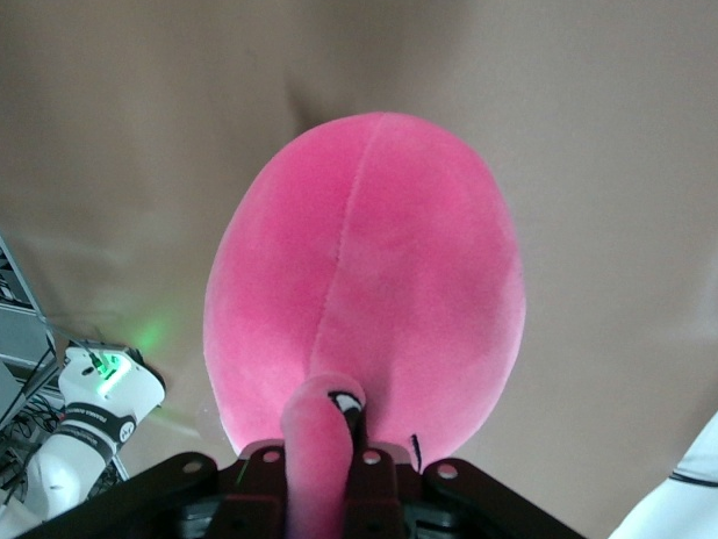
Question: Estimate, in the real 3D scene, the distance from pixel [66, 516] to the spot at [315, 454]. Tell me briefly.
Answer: Straight line: 5.3 cm.

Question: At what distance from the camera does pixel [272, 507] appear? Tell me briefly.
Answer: Its depth is about 9.2 cm.

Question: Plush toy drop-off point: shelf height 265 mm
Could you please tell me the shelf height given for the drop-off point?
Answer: 265 mm

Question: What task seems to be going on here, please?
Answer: Gripping a pink plush toy

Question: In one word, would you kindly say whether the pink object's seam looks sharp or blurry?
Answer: Sharp

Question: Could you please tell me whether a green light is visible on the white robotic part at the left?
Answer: Yes, a green light is glowing on it.

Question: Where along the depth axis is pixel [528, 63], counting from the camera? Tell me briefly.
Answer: Around 43.1 cm.

